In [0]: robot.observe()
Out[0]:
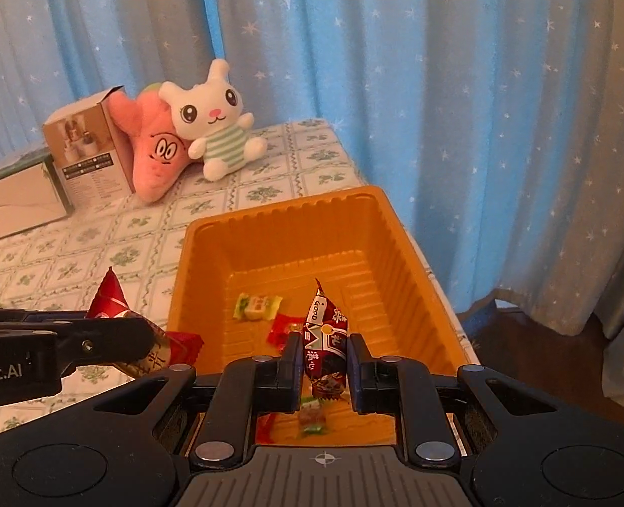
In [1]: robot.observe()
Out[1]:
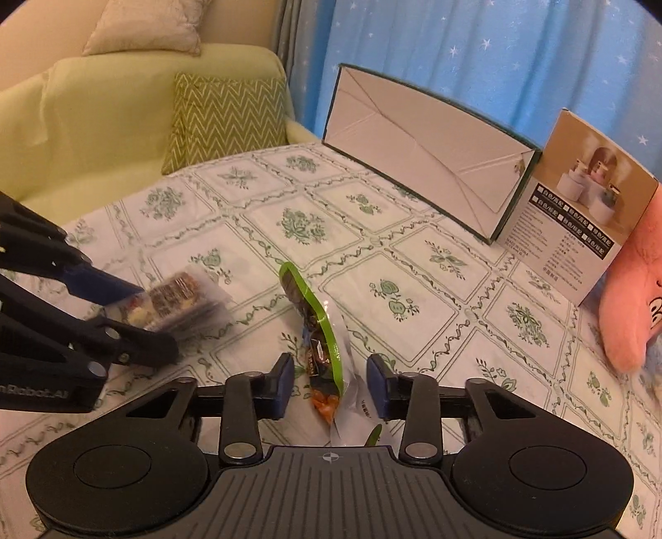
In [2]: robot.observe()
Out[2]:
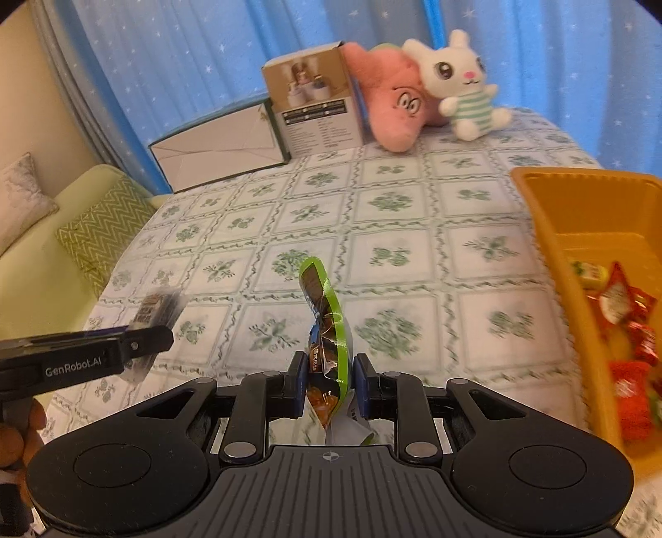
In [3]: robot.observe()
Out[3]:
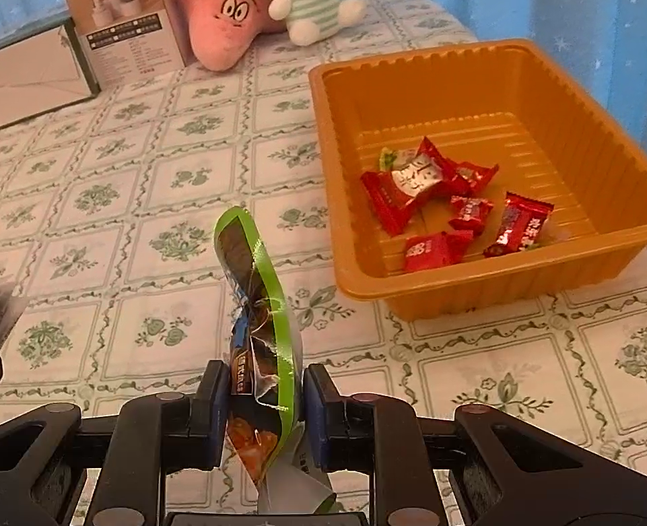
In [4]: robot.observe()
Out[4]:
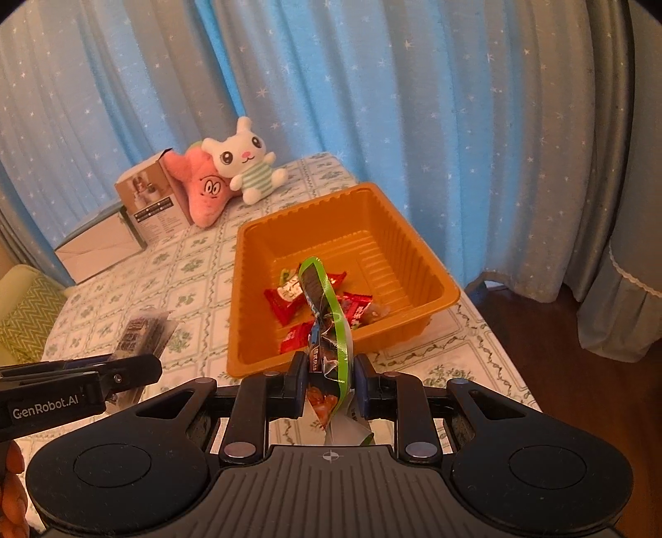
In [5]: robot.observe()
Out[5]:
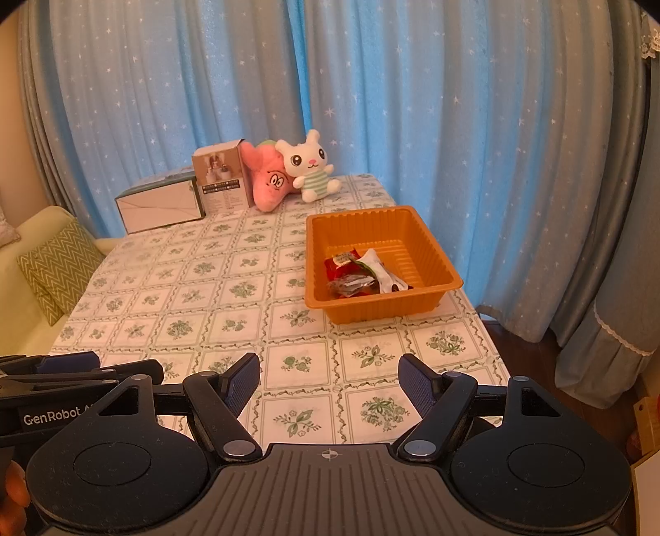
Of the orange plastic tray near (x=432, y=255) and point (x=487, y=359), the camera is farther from the orange plastic tray near (x=432, y=255).
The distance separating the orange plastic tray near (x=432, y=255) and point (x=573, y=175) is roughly 822 mm.
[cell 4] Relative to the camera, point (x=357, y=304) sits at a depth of 321 mm.
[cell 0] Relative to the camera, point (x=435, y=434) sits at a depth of 61 mm.
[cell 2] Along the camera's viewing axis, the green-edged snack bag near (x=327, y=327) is 140 mm out.
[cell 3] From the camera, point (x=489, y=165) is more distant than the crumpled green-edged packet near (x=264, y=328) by 256 mm.
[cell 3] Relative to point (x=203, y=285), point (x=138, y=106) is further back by 230 mm.
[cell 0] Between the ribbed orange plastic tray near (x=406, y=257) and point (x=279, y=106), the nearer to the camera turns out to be the ribbed orange plastic tray near (x=406, y=257).
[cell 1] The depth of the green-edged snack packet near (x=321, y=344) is 140 mm.
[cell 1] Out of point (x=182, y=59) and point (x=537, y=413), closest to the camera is point (x=537, y=413).
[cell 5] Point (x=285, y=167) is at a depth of 761 mm.
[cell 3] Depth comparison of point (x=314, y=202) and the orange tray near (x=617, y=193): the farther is point (x=314, y=202).
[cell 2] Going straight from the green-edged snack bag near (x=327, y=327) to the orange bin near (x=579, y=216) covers 285 mm.
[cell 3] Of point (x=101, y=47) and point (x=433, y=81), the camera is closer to point (x=433, y=81).
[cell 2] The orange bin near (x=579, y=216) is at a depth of 232 mm.
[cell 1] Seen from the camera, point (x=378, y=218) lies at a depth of 297 mm.
